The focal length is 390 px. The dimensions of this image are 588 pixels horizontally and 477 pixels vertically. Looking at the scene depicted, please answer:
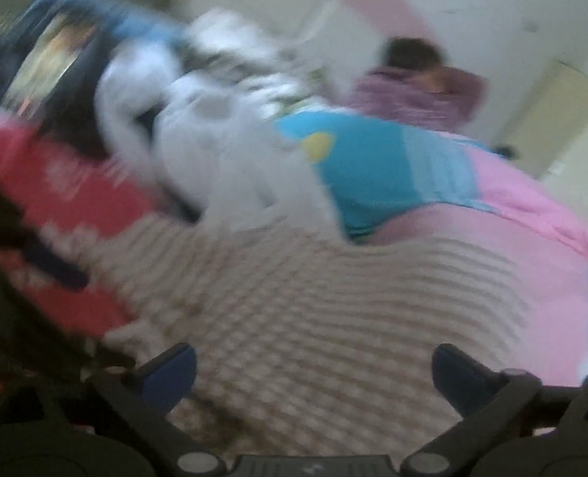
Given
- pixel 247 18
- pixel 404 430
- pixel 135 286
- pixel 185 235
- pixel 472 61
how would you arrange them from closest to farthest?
pixel 404 430
pixel 135 286
pixel 185 235
pixel 247 18
pixel 472 61

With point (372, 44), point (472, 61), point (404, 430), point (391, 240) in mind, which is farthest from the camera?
point (472, 61)

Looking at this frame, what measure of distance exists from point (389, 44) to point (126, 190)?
1116mm

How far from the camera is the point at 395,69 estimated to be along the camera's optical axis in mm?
1144

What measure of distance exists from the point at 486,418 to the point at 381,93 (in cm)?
117.0

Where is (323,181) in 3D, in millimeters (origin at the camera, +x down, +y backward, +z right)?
(-82, -555, 41)

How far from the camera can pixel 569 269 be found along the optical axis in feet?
1.31

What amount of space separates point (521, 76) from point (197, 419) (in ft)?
7.28

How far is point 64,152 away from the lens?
0.38m

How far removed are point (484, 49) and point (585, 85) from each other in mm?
830

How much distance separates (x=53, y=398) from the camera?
7.4cm

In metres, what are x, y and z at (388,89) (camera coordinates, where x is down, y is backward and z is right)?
(-0.452, -1.106, 0.279)

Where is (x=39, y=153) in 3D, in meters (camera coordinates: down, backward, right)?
(-0.094, -0.349, -0.270)

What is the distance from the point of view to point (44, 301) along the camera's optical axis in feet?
0.73

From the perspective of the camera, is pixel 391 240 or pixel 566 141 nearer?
pixel 391 240

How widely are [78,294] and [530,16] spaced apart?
2.16m

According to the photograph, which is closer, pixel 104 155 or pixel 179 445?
pixel 179 445

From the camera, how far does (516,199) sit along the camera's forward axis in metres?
0.45

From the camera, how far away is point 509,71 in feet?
5.51

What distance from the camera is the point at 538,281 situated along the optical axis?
384 millimetres

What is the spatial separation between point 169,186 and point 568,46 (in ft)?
8.07

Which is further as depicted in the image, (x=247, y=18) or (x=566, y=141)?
(x=566, y=141)

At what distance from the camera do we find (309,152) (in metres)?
0.59
